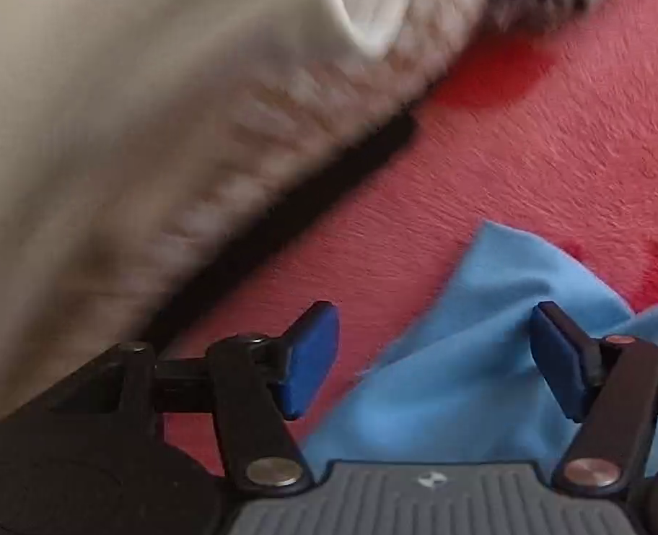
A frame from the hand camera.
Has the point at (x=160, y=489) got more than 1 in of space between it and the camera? yes
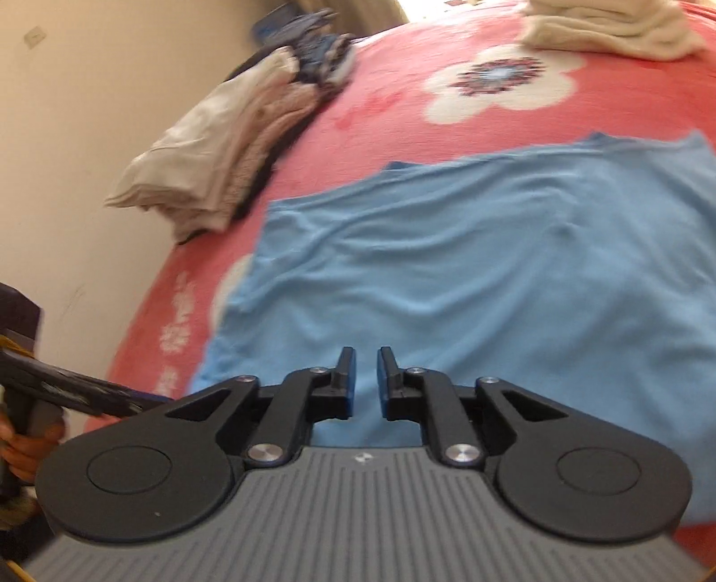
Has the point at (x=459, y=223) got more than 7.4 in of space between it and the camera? yes
